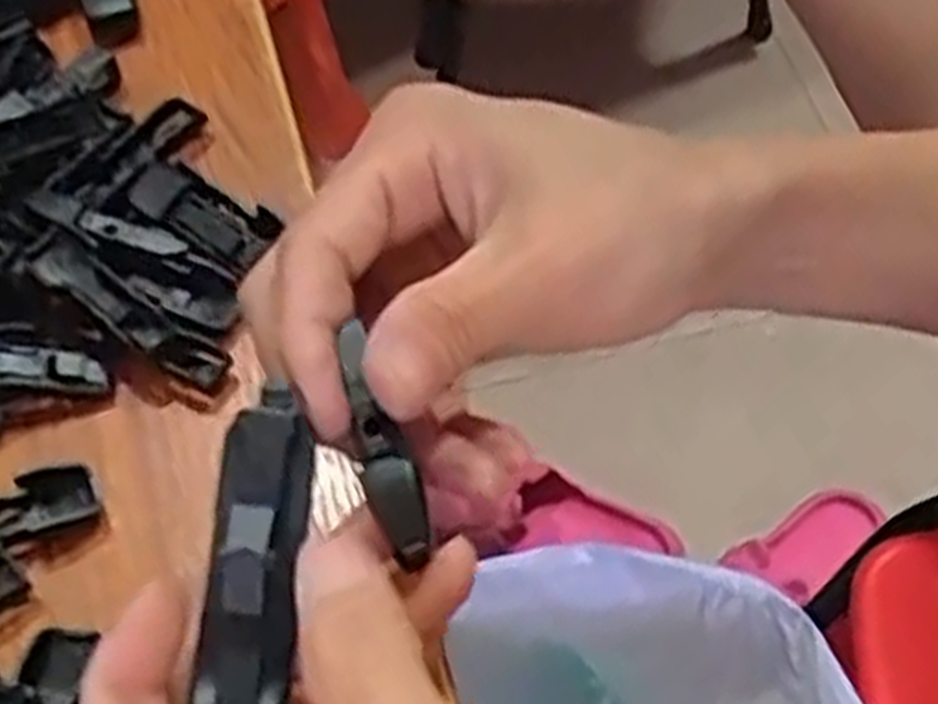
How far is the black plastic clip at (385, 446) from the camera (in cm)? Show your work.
Edges: (345, 323), (418, 571)
Actual span ~ 5.1 cm
Span in the image = sqrt((418 - 345)**2 + (571 - 323)**2) = 259 px
Focal length ~ 1270 px
Distance from the camera = focal length * actual span / span in the image = 1270 * 5.1 / 259 = 25.0 cm
